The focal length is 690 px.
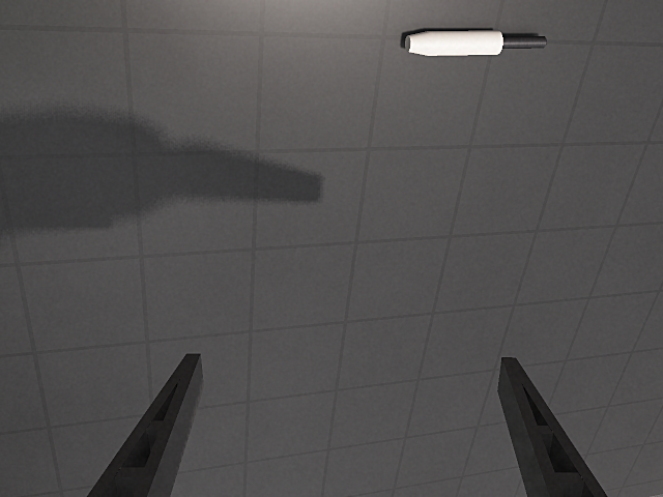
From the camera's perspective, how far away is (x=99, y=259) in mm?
241

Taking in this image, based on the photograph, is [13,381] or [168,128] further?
[13,381]

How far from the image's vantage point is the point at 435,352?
0.312 metres

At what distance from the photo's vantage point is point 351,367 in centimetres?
30.3

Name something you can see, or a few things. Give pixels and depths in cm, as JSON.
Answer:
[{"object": "plug", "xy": [468, 42], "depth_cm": 22.2}]

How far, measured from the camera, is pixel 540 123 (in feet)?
0.840

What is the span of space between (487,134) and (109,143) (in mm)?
132

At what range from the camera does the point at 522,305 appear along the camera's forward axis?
0.309 m

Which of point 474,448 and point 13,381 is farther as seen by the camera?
point 474,448

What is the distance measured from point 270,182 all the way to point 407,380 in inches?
5.00

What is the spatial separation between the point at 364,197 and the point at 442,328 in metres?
0.083

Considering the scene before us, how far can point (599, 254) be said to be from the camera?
303 mm

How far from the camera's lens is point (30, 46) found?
19.7cm

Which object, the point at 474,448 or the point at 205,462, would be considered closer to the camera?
the point at 205,462

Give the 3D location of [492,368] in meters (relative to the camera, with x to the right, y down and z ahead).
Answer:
(0.078, 0.058, 0.328)

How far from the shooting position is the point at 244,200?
243mm

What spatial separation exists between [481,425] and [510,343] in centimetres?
5.6

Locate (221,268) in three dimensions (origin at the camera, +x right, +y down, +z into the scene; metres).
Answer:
(-0.041, 0.007, 0.256)
